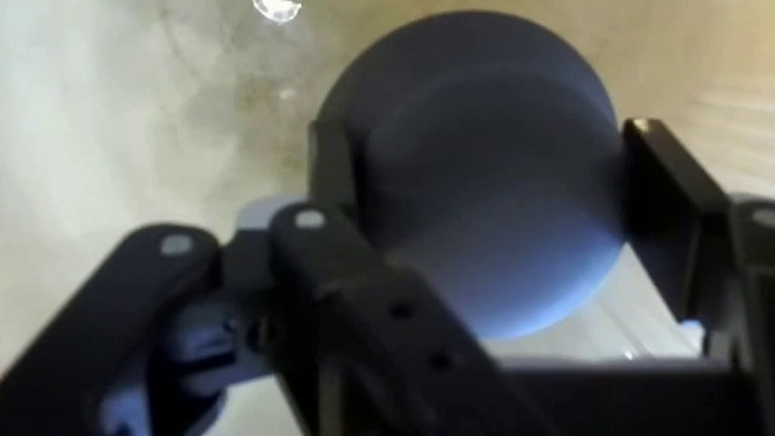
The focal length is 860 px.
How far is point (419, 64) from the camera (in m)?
0.161
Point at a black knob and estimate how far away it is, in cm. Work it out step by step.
Position in the image: (481, 186)
Edge pixels: (361, 55), (612, 264)
Span in pixels = √((612 - 361)² + (264 - 55)²) = 327 px
Physical span ≈ 6.1 cm
Depth = focal length · physical span / span in pixels = 860 · 6.1 / 327 = 16.0 cm
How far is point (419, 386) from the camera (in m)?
0.084
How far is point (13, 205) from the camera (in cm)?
25.2
